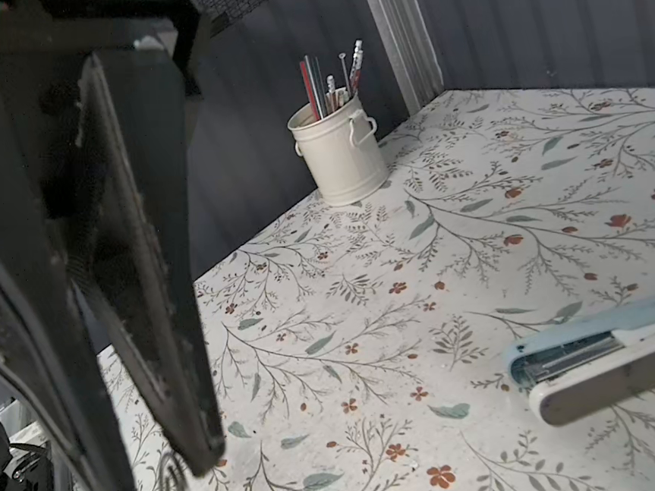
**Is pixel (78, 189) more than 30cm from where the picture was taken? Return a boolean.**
false

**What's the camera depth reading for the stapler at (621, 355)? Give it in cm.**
35.1cm

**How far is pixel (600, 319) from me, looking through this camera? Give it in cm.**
38.1cm

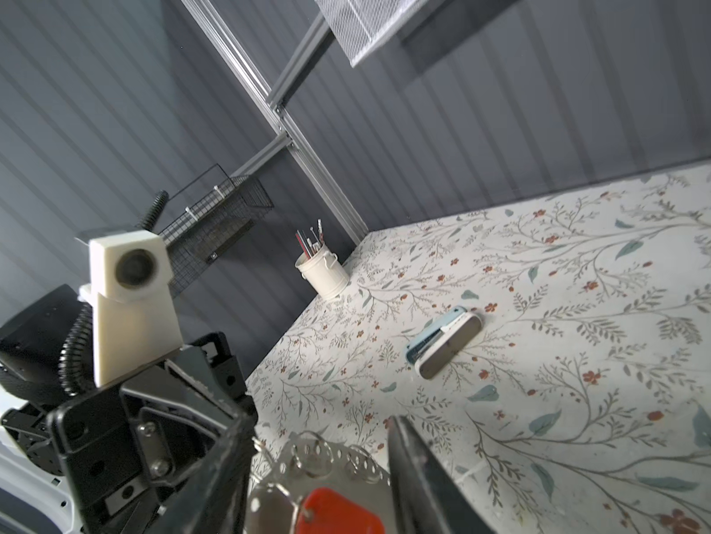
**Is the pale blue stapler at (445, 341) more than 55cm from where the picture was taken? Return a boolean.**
false

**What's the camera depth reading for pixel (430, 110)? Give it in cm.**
59.9cm

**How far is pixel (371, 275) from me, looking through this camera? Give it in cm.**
73.5cm

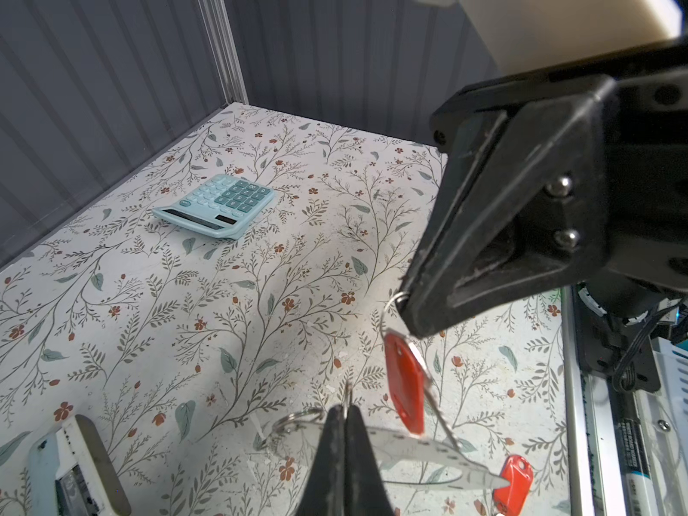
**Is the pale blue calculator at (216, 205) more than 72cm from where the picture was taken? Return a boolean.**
false

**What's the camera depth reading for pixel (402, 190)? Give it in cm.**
49.6cm

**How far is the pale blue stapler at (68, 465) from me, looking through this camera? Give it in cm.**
24.3cm

